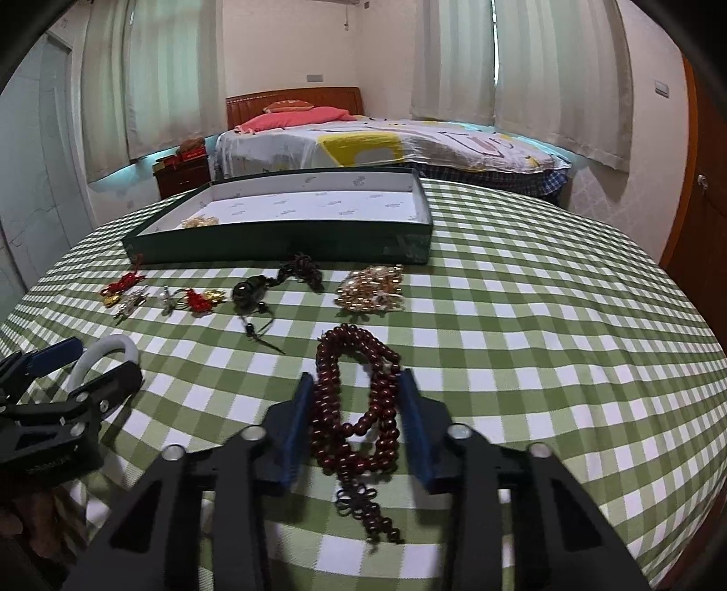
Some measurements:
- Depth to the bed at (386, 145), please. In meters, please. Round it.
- 0.58 meters
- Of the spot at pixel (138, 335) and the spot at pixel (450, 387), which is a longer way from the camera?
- the spot at pixel (138, 335)
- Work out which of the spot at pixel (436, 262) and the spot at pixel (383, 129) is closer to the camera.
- the spot at pixel (436, 262)
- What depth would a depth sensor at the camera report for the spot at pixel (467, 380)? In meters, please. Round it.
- 0.13 meters
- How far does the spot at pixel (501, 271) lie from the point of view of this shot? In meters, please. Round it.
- 0.20 meters
